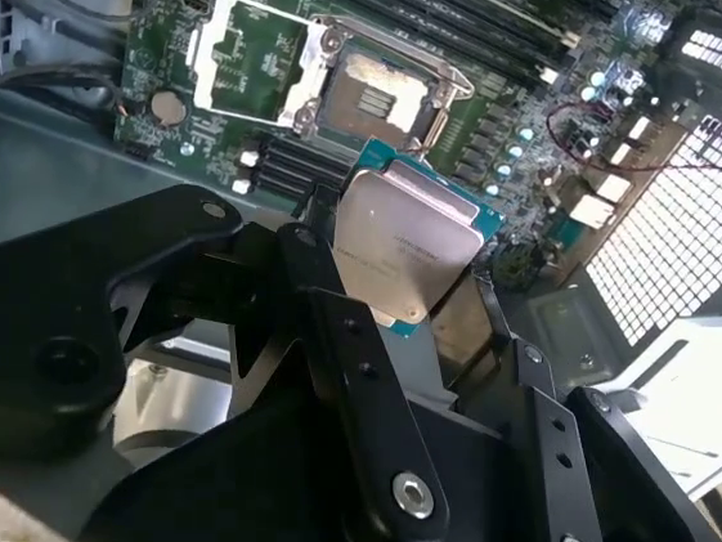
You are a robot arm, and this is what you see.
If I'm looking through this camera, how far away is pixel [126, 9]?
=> 29.3 cm
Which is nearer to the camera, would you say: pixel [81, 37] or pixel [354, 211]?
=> pixel [354, 211]
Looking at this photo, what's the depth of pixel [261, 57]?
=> 29.2 cm
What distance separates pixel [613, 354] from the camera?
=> 27.3 cm
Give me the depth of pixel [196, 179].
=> 33.7 cm
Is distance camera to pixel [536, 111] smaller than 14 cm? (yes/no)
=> no
